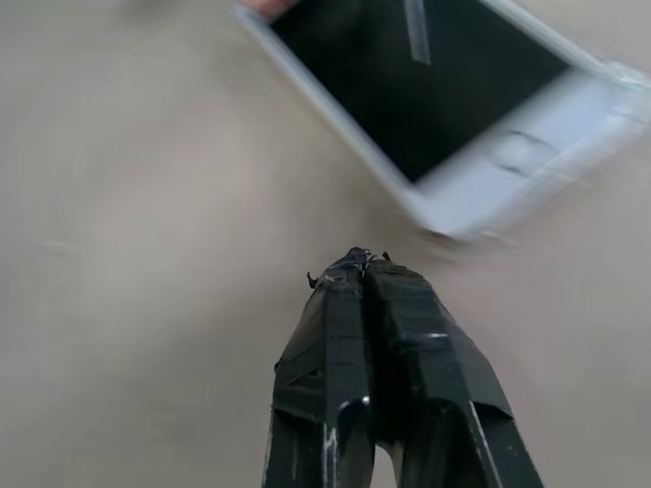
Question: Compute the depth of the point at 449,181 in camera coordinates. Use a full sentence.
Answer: The point at 449,181 appears at a camera distance of 11.2 cm.

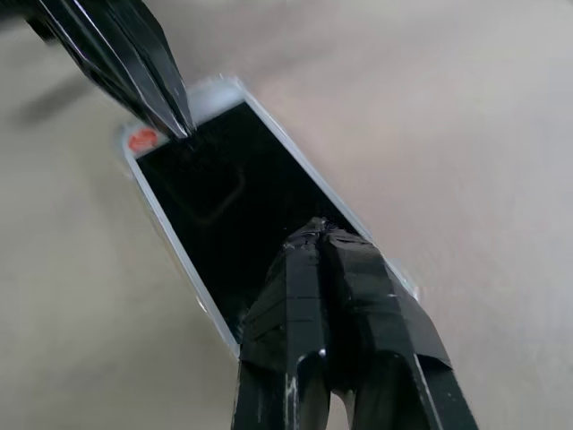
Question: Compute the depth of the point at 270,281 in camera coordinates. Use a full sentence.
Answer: The point at 270,281 appears at a camera distance of 7.1 cm.

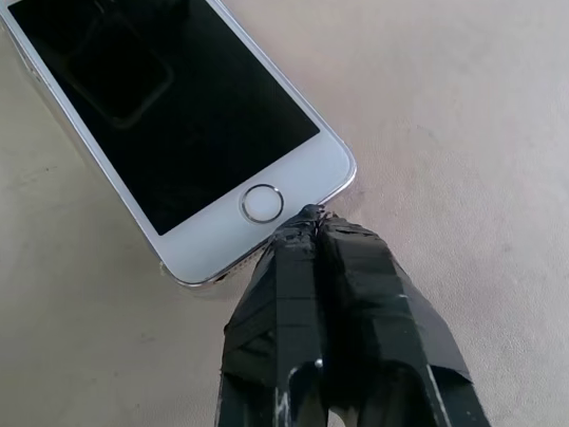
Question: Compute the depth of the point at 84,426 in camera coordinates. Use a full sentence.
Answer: The point at 84,426 appears at a camera distance of 10.0 cm.

